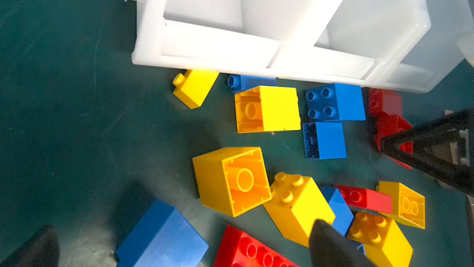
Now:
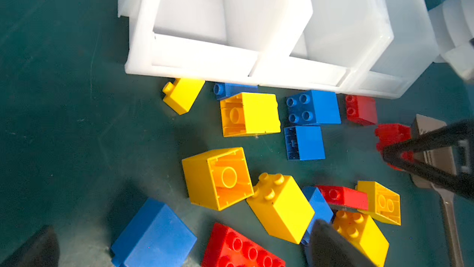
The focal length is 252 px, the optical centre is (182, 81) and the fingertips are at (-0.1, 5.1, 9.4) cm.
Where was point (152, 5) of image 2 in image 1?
out of view
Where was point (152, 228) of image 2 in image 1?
[160, 234]
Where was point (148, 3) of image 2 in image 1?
out of view
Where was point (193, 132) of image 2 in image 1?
[204, 128]
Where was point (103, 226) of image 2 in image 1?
[108, 228]
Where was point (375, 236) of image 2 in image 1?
[398, 241]
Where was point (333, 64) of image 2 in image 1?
[360, 55]
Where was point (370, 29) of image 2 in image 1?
[405, 16]
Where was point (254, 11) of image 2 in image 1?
out of view
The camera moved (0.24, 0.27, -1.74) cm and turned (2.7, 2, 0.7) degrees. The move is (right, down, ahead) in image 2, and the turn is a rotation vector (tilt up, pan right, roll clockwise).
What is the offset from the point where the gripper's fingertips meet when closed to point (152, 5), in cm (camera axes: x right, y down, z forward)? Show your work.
Match in image 1: out of view, so can't triangulate
Depth by eye ≈ 14.5 cm
Right of the camera ≈ -1.7 cm
Down from the camera ≈ -4.1 cm
Offset = (right, down, depth) - fingertips = (-1.7, -4.1, 14.5) - (-0.1, 5.1, 9.4) = (-1.6, -9.2, 5.1) cm
Between the fingers? no
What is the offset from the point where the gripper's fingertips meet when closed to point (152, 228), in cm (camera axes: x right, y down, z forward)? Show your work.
Match in image 1: (160, 234)
Lens distortion: small
Corrected for the turn = (160, 234) rotated by (-2.7, -2, -0.7) degrees = (152, 252)
Parallax in y = 252 - 228 = 24 px
Pixels from centre = 252 - 81 = 171 px
Depth = (focal length * move down - pixels from centre * move ahead) / parallax = (252 * 0.27 - 171 * (-1.74)) / 24 = (68.04 - (-297.54)) / 24 = 365.58 / 24 = 15.2 cm
Right of the camera ≈ -1.9 cm
Down from the camera ≈ 8.2 cm
Offset = (right, down, depth) - fingertips = (-1.9, 8.2, 15.2) - (-0.1, 5.1, 9.4) = (-1.8, 3.1, 5.8) cm
Between the fingers? no
